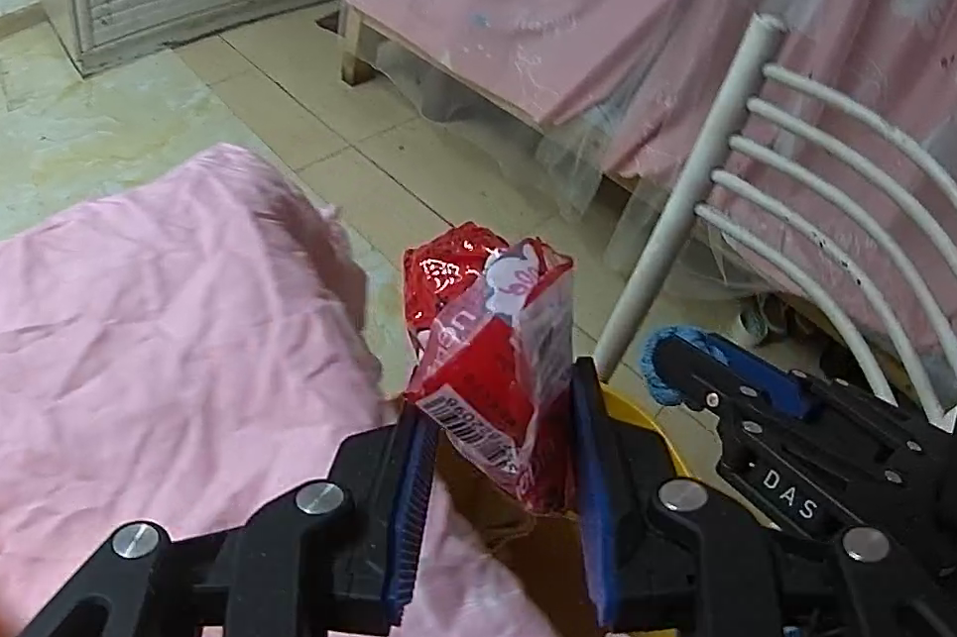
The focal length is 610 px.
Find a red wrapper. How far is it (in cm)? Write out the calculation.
Pixel: (491, 373)
Endpoints: (413, 375), (569, 375)
Apparent size = 569 - 413 = 156 px
Physical size ≈ 2.7 cm
Depth = focal length · physical size / apparent size = 610 · 2.7 / 156 = 10.6 cm
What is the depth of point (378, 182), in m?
1.469
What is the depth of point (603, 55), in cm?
119.1
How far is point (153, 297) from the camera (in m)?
0.236
